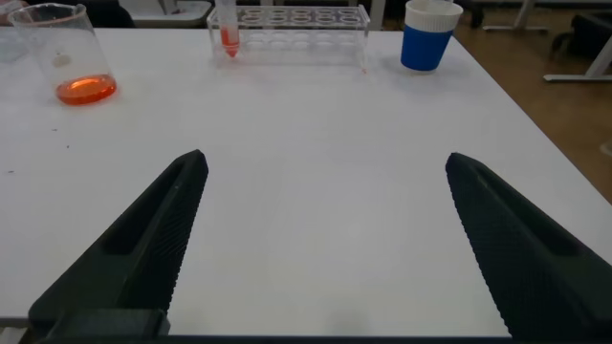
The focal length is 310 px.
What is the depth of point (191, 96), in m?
0.435
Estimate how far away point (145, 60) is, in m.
0.518
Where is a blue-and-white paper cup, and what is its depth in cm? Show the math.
Location: (432, 14)
Opposite edges: (405, 33), (450, 37)
Apparent size = √((450 - 405)² + (37 - 33)²) = 45 px
Physical size ≈ 6.3 cm
Depth = focal length · physical size / apparent size = 310 · 6.3 / 45 = 43.4 cm
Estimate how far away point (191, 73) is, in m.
0.485
